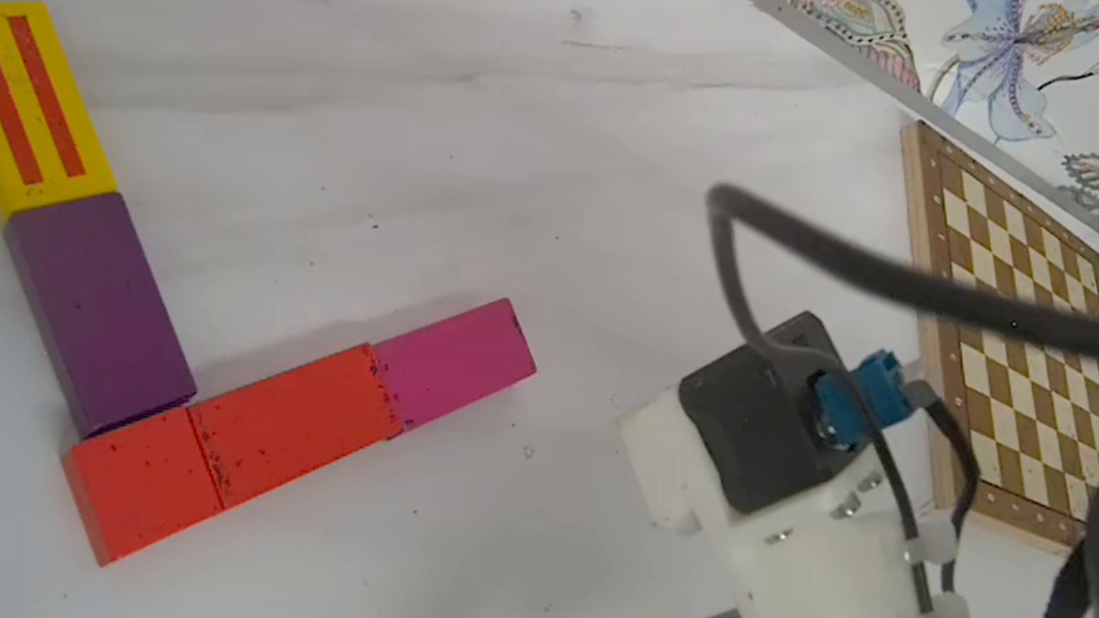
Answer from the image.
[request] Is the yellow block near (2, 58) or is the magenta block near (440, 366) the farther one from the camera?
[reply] magenta block
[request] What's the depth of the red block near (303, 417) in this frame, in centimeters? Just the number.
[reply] 27.7
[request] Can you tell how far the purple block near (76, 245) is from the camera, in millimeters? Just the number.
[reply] 253
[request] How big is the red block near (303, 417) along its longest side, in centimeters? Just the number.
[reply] 5.5
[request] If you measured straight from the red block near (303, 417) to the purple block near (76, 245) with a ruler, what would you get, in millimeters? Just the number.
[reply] 76
